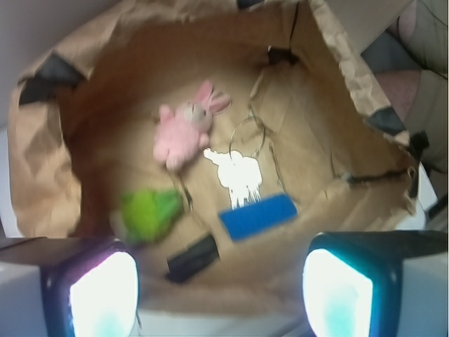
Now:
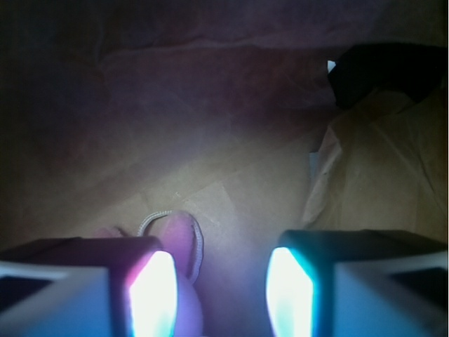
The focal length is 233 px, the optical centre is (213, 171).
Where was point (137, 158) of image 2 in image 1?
[197, 73]
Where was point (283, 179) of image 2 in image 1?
[246, 88]
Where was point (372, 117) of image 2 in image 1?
[280, 70]
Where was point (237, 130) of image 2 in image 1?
[232, 69]
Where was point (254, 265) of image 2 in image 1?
[233, 113]
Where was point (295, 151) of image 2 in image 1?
[252, 79]
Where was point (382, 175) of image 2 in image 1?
[280, 91]
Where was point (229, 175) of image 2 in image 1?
[228, 84]
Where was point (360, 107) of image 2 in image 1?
[277, 66]
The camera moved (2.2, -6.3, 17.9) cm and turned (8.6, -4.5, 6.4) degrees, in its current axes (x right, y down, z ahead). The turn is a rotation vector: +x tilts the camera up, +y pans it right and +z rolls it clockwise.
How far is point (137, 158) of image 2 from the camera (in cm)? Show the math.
Same point in image 1: (197, 73)
Lens distortion: small
With the camera's turn undone = (197, 73) rotated by (-8.6, 4.5, -6.4) degrees = (207, 113)
Parallax in x = 207 − 137 = 70 px
Pixels from centre = 207 − 213 = -6 px
Depth = (focal length × move right − pixels from centre × move ahead) / parallax = (233 × 2.2 − (-6) × 17.9) / 70 = (512.6 − (-107.4)) / 70 = 620 / 70 = 8.9 cm
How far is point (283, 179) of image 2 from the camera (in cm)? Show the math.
Same point in image 1: (246, 88)
Lens distortion: small
With the camera's turn undone = (246, 88) rotated by (-8.6, 4.5, -6.4) degrees = (256, 121)
Parallax in y = 121 − 179 = -58 px
Pixels from centre = 121 − 171 = -50 px
Depth = (focal length × move down − pixels from centre × move ahead) / parallax = (233 × (-6.3) − (-50) × 17.9) / (-58) = (-1467.9 − (-895)) / (-58) = -572.9 / (-58) = 9.9 cm
